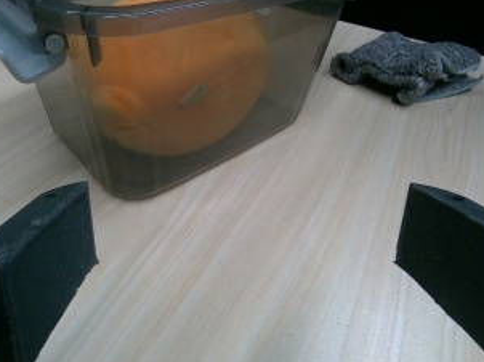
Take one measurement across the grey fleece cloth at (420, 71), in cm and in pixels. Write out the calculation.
Actual span ≈ 16.1 cm
Opposite edges: (335, 56), (478, 82)
Apparent span = sqrt((478 - 335)^2 + (82 - 56)^2) = 145 px
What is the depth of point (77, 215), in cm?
8.6
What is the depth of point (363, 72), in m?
0.379
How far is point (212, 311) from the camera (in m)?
0.185
